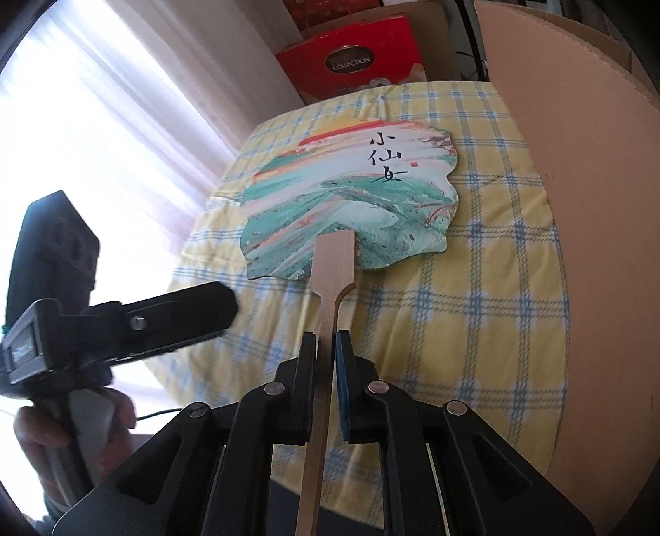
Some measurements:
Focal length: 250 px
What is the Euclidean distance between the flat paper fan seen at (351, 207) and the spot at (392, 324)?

8.8 cm

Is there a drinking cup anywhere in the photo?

No, there's no cup

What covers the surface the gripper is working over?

A yellow-and-blue checked cloth

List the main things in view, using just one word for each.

Fan, cloth, boxes, cardboard, curtain, gripper, hand

